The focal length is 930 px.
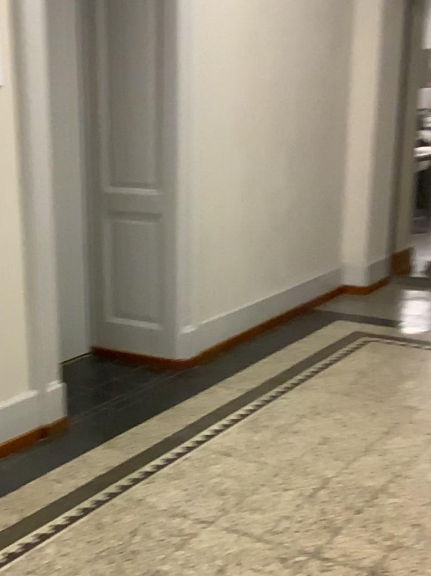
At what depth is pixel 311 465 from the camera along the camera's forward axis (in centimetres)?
383

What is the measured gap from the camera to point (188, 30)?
4.82m

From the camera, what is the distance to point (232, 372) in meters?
4.98

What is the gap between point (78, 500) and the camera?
3.48 meters

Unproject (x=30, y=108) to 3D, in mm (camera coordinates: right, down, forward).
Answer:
(-778, -750, 3920)

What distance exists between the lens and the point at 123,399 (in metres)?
4.59

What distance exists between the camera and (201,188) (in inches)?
197

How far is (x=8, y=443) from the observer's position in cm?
392

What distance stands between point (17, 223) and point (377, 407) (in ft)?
6.24

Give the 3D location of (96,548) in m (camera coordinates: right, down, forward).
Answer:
(-0.40, 0.89, 3.11)

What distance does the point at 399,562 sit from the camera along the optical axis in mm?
3052

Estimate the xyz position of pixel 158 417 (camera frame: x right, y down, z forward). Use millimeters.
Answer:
(-271, 608, 4357)

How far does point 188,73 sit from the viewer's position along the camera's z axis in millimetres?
4859
